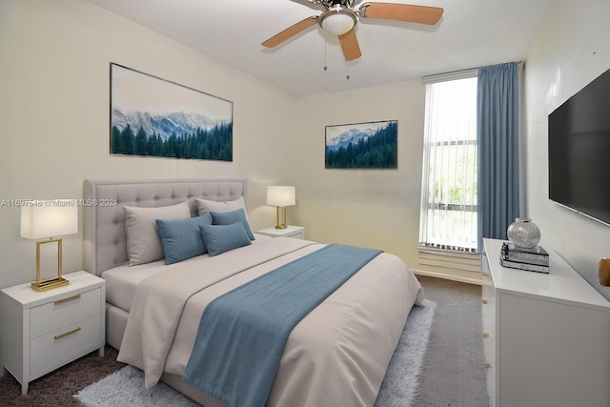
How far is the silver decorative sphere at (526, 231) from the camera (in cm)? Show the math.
Endpoints: (506, 233), (540, 233)
Actual size ≈ 20.8 cm
Apparent size = 540 − 506 = 34 px
Focal length ≈ 290 px
Distance from the camera = focal length × actual size ÷ apparent size = 290 × 20.8 ÷ 34 = 177.4 cm
